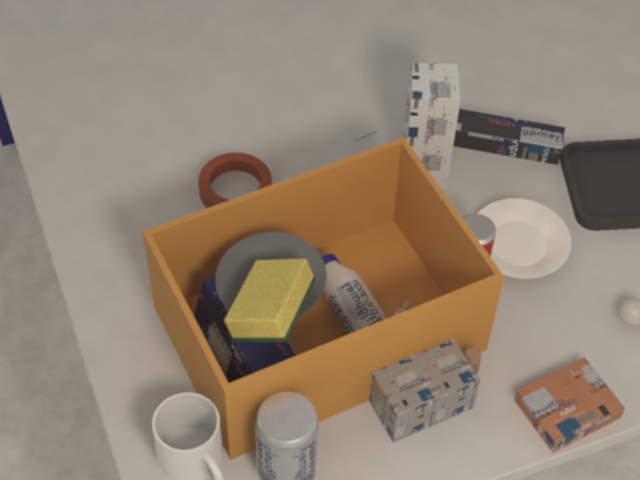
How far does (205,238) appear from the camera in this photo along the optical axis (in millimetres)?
1594

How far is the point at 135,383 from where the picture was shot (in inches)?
62.86

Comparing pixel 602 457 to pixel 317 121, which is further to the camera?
pixel 602 457

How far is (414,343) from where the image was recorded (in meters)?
1.527

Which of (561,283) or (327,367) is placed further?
(561,283)

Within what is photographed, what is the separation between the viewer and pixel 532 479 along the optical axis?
7.568 feet

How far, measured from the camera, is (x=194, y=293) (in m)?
1.676

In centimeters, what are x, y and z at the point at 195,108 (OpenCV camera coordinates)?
(-19.6, -20.7, 190.2)

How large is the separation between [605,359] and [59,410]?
3.862 ft

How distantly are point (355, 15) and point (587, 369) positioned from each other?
2.518ft

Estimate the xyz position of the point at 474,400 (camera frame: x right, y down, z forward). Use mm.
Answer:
(200, 208, 1566)

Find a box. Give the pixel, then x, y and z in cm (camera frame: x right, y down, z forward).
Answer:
(509, 136), at (28.6, -15.6, 182.7)

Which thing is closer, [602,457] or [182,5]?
[182,5]

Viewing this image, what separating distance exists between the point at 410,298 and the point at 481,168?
0.272 metres

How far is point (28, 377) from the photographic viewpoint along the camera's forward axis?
2420mm

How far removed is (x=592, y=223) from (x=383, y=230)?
0.304 meters

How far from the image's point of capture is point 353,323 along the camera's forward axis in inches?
63.05

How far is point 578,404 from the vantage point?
1560 mm
